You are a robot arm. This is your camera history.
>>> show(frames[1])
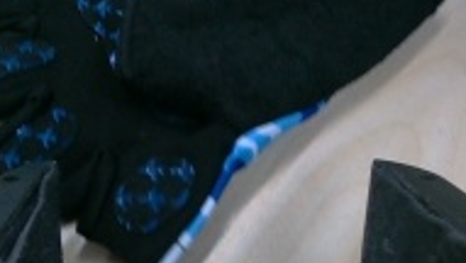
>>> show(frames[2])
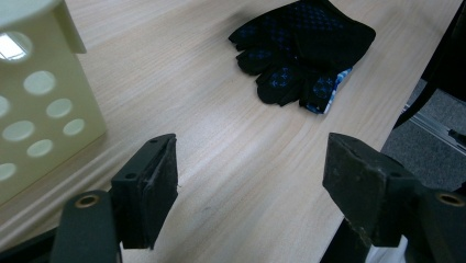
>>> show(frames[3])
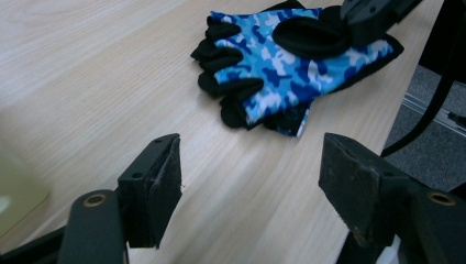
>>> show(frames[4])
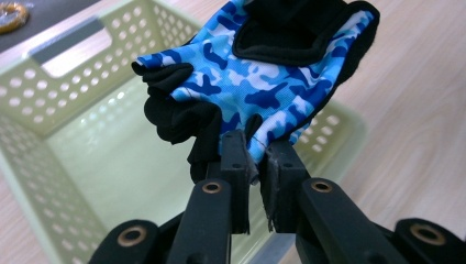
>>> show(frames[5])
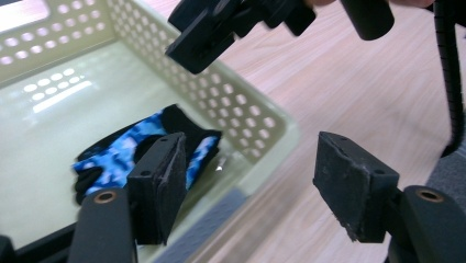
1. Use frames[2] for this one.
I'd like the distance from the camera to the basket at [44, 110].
88mm
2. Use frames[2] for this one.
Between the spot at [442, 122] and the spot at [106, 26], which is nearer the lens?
the spot at [106, 26]
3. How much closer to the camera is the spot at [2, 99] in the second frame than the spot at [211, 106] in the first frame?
41mm
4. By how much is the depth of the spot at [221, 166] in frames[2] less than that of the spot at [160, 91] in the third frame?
21mm
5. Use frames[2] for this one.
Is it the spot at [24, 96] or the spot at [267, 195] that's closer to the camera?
the spot at [24, 96]
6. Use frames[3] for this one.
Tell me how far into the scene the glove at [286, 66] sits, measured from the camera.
147mm
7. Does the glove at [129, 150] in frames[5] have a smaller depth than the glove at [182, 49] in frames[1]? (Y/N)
N
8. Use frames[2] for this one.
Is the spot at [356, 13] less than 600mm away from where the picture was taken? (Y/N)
Y
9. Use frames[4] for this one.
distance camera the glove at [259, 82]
106mm
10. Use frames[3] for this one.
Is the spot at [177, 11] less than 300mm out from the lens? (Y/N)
Y
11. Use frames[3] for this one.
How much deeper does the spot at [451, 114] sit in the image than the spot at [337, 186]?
1001mm
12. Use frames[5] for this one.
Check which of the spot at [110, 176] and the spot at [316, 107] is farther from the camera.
the spot at [316, 107]
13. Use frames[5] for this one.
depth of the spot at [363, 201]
71mm
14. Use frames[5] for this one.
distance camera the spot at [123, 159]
202mm
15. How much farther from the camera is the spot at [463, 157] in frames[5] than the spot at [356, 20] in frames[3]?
960mm
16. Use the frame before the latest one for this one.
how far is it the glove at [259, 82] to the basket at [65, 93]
271mm
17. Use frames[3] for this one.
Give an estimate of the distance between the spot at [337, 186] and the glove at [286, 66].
87mm
